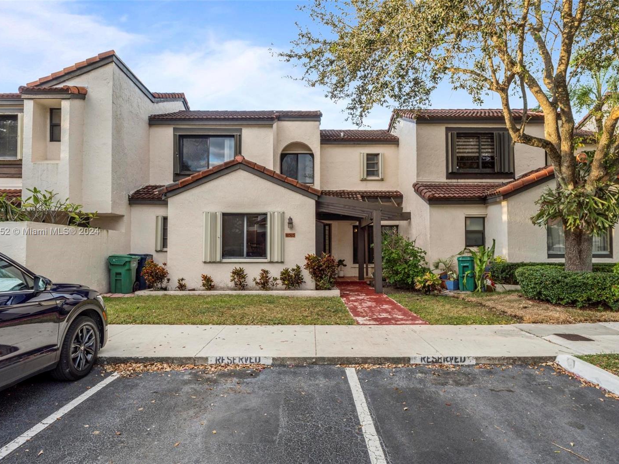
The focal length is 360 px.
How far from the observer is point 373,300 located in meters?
10.1

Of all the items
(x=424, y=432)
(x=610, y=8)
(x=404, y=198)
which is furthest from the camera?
(x=404, y=198)

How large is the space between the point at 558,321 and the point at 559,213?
3192 mm

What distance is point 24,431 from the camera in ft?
10.6

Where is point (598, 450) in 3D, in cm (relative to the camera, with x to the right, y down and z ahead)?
(244, 185, 303)

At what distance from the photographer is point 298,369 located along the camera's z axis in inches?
194

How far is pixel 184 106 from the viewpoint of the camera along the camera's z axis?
1762 centimetres

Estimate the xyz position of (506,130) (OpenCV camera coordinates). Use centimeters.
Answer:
(767, -395, 1388)

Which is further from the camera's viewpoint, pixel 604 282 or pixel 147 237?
pixel 147 237

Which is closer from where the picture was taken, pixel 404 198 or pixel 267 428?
pixel 267 428

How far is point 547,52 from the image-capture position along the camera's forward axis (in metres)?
8.73

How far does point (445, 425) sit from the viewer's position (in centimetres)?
343

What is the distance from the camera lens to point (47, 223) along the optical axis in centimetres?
996

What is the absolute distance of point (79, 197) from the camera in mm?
11633

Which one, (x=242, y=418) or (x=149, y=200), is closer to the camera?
(x=242, y=418)

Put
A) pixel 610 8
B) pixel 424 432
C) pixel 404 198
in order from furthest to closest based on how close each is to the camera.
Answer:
pixel 404 198 > pixel 610 8 > pixel 424 432

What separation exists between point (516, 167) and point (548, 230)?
3461 mm

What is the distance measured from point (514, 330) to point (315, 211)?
6.17 m

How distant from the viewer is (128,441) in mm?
3106

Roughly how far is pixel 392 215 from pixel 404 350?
6.93 m

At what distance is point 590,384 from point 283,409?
385cm

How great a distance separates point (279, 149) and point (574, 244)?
10.8 meters

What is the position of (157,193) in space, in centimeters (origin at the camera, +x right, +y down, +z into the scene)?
(-557, -141, 1300)
